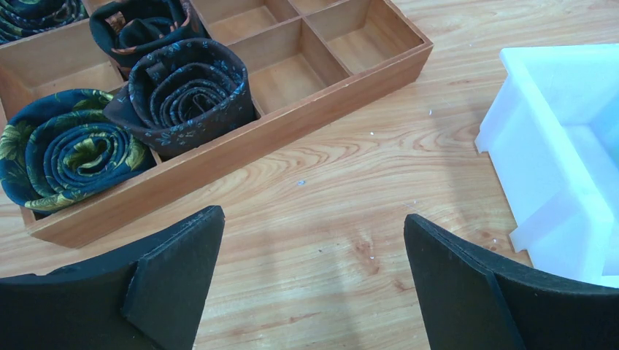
Operator: which of the spot at pixel x=430, y=138 and the wooden tray at x=241, y=138 does the camera see from farther away
Robot: the spot at pixel x=430, y=138
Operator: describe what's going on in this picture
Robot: a two-fingered black gripper is pointed at a light wood-grain surface. at the upper left there's a wooden box split into compartments, with some dark patterned rolls of fabric in it and a few compartments left empty. a pale blue-white plastic bin sits on the right.
Operator: From where this photo was taken, how far away is the spot at pixel x=522, y=230? I need it in mm.
Robot: approx. 216 mm
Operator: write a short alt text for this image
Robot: a robot gripper over a wooden surface with a divided box of rolled patterned cloths and a pale plastic bin.
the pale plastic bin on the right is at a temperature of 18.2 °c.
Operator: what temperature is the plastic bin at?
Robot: the plastic bin is at 18.2 °c.
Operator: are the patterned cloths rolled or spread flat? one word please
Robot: rolled
